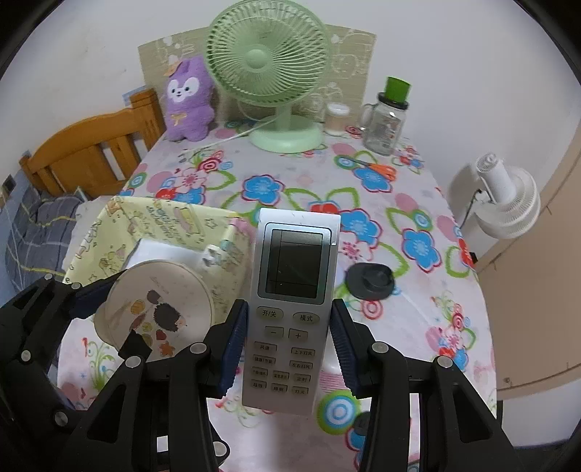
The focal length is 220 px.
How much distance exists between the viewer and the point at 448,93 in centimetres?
39.1

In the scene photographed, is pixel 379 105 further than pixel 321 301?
Yes

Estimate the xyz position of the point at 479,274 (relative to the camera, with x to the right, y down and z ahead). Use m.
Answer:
(1.204, 0.161, 1.023)

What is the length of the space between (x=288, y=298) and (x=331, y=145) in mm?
448

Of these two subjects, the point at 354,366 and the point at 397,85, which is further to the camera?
the point at 397,85

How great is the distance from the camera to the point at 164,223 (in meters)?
0.25

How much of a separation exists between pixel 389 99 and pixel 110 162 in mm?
904

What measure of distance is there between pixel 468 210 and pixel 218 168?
757 mm

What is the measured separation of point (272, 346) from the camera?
0.11 meters

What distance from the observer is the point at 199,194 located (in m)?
0.37

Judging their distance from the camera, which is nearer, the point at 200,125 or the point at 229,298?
the point at 229,298

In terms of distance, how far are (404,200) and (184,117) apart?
1.669 ft

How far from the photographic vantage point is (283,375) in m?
0.11

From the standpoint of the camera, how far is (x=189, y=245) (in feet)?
0.90

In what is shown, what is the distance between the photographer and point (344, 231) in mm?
331

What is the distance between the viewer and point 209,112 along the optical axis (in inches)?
17.01

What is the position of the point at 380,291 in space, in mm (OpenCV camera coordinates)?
(120, 56, 272)

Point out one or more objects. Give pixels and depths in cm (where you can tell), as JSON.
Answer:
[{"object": "floral tablecloth", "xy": [363, 203], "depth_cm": 36.5}, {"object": "black round cap", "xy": [369, 280], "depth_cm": 26.9}, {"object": "grey remote control", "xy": [294, 291], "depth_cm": 11.3}, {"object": "box", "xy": [160, 222], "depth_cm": 24.5}, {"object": "white plug", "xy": [212, 256]}]
